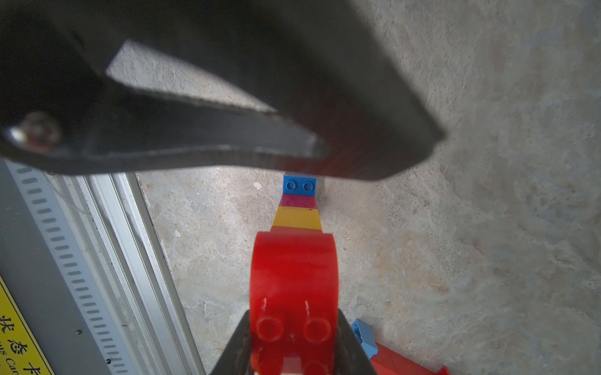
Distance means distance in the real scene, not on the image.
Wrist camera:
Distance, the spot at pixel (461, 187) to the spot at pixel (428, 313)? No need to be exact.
Approximately 0.15m.
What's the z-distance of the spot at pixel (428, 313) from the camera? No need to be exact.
Approximately 0.26m.
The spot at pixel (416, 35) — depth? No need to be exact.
Approximately 0.18m.
